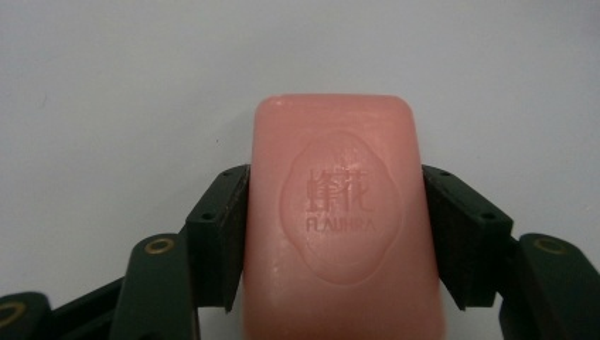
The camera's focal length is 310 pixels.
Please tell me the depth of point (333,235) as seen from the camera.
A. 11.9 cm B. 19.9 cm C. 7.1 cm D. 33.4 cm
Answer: C
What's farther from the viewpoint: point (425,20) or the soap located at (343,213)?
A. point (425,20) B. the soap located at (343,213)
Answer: A
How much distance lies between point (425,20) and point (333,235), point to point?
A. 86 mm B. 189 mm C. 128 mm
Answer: C
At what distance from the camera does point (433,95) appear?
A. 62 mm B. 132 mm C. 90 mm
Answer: B
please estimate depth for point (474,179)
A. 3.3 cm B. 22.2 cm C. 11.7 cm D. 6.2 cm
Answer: C
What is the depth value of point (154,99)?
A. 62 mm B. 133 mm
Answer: B
